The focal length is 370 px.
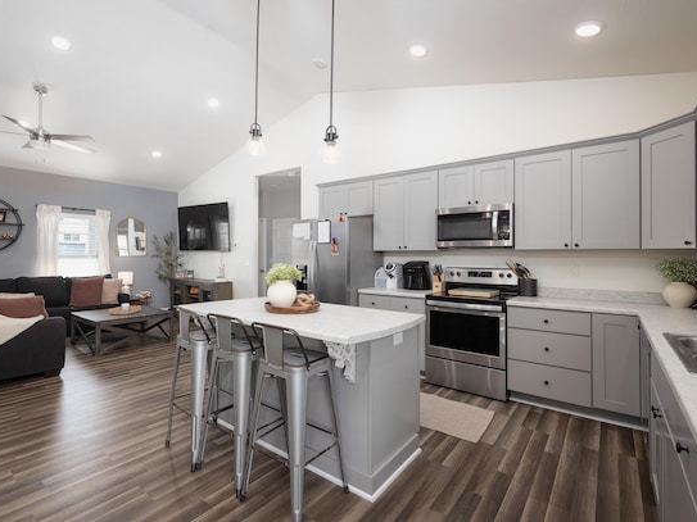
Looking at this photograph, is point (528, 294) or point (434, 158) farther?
point (434, 158)

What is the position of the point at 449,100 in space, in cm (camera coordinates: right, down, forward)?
(114, -182, 423)

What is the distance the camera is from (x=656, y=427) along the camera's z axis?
1.82 metres

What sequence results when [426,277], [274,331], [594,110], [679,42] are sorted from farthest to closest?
1. [426,277]
2. [594,110]
3. [679,42]
4. [274,331]

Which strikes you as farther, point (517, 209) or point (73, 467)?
point (517, 209)

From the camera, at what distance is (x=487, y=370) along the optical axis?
3397mm

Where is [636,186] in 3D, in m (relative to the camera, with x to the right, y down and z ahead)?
(2.21, -0.58, 2.95)

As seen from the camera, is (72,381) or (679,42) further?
(72,381)

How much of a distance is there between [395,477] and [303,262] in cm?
294

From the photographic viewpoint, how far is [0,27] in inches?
129

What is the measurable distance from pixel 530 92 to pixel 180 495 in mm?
4390

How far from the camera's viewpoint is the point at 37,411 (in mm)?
2963

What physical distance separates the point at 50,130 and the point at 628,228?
667cm

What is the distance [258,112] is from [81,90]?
7.36 feet

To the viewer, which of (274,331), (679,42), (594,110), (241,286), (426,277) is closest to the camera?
(274,331)

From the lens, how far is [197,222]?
290 inches

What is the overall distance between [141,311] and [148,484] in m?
3.88

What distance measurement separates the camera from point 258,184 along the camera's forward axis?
21.8 feet

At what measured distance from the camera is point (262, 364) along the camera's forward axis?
6.55 feet

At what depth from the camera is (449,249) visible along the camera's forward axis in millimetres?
4121

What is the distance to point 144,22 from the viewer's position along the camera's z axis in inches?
141

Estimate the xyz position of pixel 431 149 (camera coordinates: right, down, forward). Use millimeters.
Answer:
(969, -1312, 4372)

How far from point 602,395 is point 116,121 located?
250 inches
